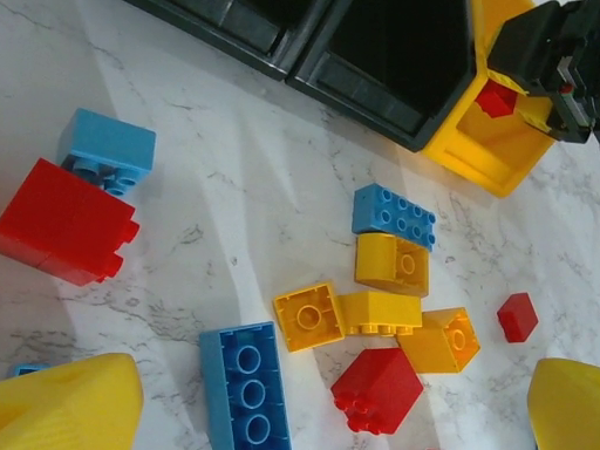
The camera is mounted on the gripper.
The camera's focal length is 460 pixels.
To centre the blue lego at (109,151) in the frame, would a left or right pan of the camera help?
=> left
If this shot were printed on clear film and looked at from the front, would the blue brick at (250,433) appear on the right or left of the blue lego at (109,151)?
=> right
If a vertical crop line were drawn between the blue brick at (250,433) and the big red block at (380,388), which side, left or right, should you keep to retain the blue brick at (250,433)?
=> left
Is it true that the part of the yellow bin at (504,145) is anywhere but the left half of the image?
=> yes
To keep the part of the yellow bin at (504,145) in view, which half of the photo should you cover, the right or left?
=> left
